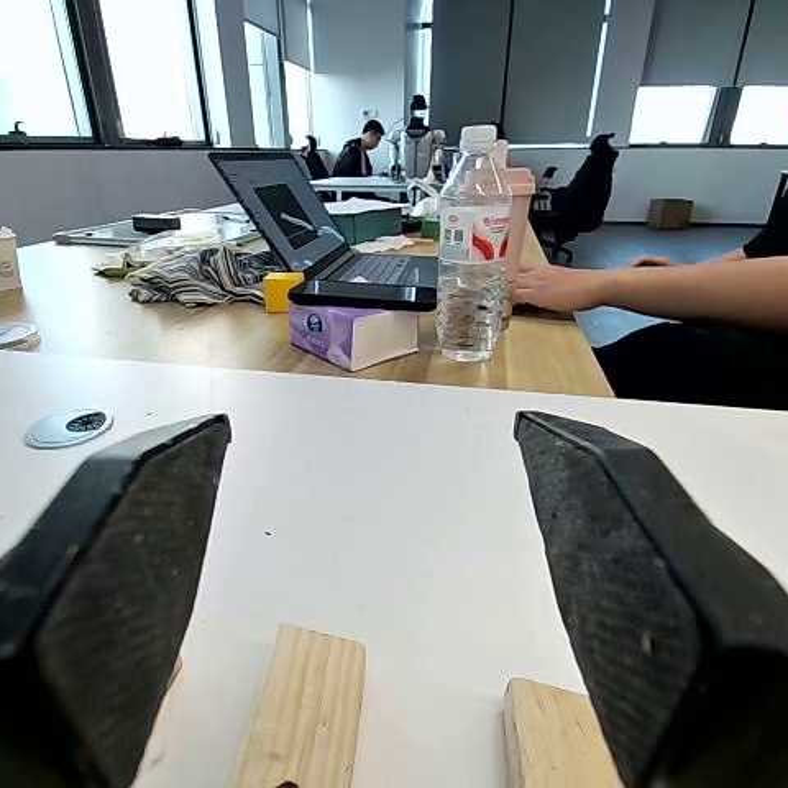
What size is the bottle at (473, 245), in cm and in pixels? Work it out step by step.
Real size: about 22.0 cm
Edges: (471, 360), (477, 127)
Size in pixels = sqrt((477 - 471)^2 + (360 - 127)^2) = 233 px
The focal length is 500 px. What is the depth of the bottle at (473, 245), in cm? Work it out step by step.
Distance from the camera = focal length * real size / size in pixels = 500 * 22.0 / 233 = 47.2 cm
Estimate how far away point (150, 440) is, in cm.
7.9
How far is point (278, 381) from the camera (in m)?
0.46
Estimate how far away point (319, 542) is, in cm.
27.9
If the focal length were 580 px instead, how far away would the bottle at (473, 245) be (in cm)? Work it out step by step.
Distance from the camera = focal length * real size / size in pixels = 580 * 22.0 / 233 = 54.8 cm
